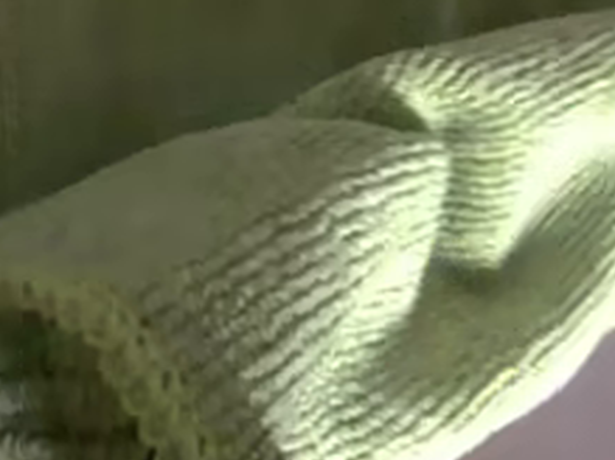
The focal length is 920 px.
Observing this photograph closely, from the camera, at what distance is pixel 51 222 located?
0.103 meters

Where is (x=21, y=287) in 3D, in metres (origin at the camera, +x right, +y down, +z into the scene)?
(-0.029, 0.006, 0.090)

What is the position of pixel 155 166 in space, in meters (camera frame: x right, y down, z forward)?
(-0.020, -0.008, 0.117)

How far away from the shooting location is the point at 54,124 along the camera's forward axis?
130mm

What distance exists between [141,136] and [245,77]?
0.94 inches

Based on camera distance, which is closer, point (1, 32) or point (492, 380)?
point (1, 32)

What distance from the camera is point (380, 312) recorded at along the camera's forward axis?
0.126m

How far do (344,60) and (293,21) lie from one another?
0.60 inches

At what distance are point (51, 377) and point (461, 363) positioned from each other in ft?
0.212

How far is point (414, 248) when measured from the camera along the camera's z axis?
129mm

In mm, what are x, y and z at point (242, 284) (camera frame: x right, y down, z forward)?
(-7, 6, 95)

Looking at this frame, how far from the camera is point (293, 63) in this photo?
0.535ft

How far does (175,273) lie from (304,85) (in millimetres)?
83

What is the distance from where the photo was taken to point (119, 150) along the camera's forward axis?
0.139 meters

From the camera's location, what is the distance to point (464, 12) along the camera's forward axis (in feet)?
0.653

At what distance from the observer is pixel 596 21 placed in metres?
0.159

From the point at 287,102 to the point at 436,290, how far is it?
1.72 inches

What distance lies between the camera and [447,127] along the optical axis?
0.141 m

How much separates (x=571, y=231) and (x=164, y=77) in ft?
0.246
